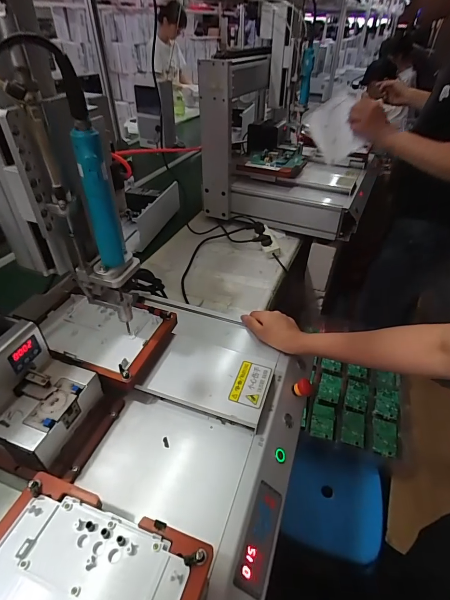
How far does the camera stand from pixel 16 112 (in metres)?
0.334

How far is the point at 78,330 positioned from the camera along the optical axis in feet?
1.902

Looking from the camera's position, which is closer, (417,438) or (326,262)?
(417,438)

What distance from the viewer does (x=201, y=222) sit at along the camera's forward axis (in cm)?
125.7

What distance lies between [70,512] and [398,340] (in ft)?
1.539

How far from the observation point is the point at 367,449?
87.5 centimetres

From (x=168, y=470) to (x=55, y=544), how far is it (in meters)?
0.155

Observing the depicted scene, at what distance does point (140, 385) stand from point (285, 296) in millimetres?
908

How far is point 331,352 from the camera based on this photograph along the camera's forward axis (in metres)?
0.567

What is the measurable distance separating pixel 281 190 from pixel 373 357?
0.827 meters

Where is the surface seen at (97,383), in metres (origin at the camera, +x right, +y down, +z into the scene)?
(-0.186, 0.121, 0.496)

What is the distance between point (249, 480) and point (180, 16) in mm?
2650

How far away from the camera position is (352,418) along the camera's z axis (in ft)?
3.065

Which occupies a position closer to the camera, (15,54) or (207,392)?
(15,54)

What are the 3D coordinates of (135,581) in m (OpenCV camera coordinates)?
(-0.085, 0.267, 0.321)

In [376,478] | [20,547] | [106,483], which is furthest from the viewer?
[376,478]

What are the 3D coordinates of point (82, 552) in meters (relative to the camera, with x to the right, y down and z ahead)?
(-0.143, 0.252, 0.340)

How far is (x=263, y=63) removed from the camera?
3.617 ft

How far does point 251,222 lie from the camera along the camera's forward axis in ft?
4.040

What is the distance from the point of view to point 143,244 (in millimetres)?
1216

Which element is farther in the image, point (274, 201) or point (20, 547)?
point (274, 201)

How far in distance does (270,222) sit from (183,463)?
36.65 inches

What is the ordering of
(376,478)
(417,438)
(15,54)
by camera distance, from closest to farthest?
(15,54) < (376,478) < (417,438)
